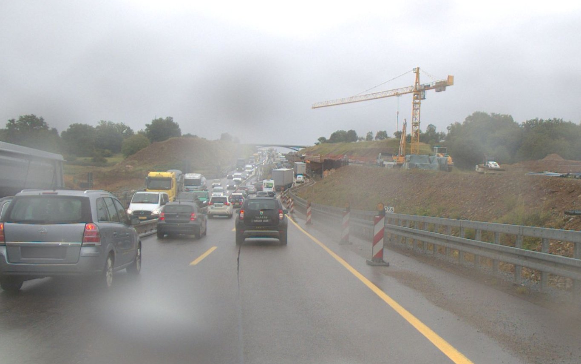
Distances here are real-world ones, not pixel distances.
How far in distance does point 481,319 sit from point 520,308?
1464 millimetres

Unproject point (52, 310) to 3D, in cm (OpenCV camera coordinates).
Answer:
(-344, 176, 984)

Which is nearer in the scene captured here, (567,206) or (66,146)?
(66,146)

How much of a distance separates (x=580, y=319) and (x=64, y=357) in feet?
24.1

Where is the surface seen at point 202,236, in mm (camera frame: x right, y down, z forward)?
(-3415, 2025, 26637)

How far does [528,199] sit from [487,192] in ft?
22.4

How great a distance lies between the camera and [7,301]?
32.5 feet

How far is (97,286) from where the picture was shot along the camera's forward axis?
33.5 feet

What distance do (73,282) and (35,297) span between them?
2.28 feet

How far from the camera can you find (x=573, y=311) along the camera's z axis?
10.4 metres

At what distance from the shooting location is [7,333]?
32.7 feet

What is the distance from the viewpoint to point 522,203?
97.6ft

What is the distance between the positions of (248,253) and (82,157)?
12990 millimetres

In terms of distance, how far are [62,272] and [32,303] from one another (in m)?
0.61

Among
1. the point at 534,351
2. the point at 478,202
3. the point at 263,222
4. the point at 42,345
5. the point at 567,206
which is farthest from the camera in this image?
the point at 478,202

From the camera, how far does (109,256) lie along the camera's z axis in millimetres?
11106

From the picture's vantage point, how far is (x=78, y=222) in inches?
399

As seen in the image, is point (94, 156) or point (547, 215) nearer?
point (94, 156)

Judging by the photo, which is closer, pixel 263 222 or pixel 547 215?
pixel 263 222

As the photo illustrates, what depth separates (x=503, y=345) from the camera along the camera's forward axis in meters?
7.56

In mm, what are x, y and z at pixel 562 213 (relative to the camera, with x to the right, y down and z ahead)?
(11074, 1213, 27946)

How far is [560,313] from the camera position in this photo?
9868 mm

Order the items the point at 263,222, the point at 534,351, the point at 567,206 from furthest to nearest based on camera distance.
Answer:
1. the point at 567,206
2. the point at 263,222
3. the point at 534,351
